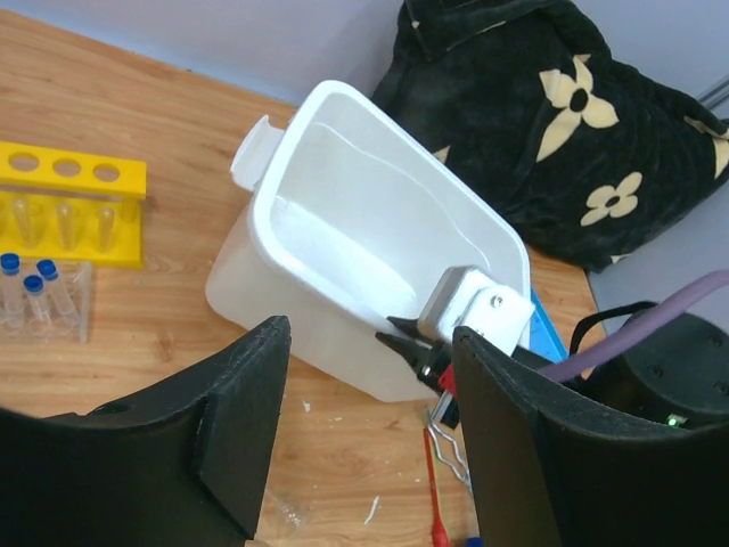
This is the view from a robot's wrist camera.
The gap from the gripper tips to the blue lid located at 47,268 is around 354 mm.
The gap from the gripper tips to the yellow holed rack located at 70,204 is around 380 mm.
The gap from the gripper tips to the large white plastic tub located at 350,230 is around 448 mm.
